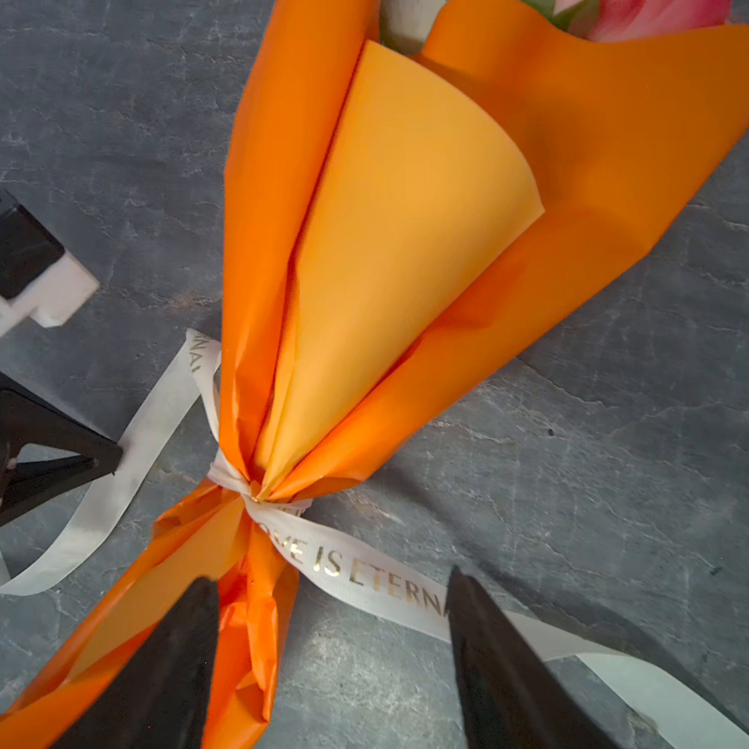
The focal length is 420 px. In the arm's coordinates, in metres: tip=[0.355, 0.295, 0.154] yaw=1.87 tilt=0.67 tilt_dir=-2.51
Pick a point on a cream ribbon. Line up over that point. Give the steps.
Cream ribbon: pixel (356, 573)
Spot straight below the gripper: (391, 501)
Error right in the picture ~ -0.010 m
Error up in the picture ~ -0.020 m
Picture right, in the arm's axes = (cos(yaw), sin(yaw)) = (cos(1.87), sin(1.87)) = (-0.295, 0.956)
Picture up, in the arm's axes = (-sin(yaw), cos(yaw)) = (-0.956, -0.295)
Move = error right * picture right + error up * picture up = -0.010 * (-0.295, 0.956) + (-0.020) * (-0.956, -0.295) = (0.022, -0.004) m
New position = tip + move = (0.355, 0.295) + (0.022, -0.004) = (0.377, 0.291) m
Length of the move = sqrt(0.022**2 + (-0.004)**2) = 0.022 m
Lined up to begin with (within 0.02 m)? 0.022 >= 0.02, so no
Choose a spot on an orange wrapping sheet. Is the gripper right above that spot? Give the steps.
Orange wrapping sheet: pixel (623, 120)
Spot straight below the gripper: (391, 501)
Error right in the picture ~ 0.103 m
Error up in the picture ~ 0.150 m
Picture right, in the arm's axes = (cos(yaw), sin(yaw)) = (cos(1.87), sin(1.87)) = (-0.295, 0.956)
Picture up, in the arm's axes = (-sin(yaw), cos(yaw)) = (-0.956, -0.295)
Move = error right * picture right + error up * picture up = 0.103 * (-0.295, 0.956) + 0.150 * (-0.956, -0.295) = (-0.174, 0.054) m
New position = tip + move = (0.355, 0.295) + (-0.174, 0.054) = (0.181, 0.349) m
Length of the move = sqrt((-0.174)**2 + 0.054**2) = 0.182 m
Lined up (within 0.02 m)? 0.182 >= 0.02, so no
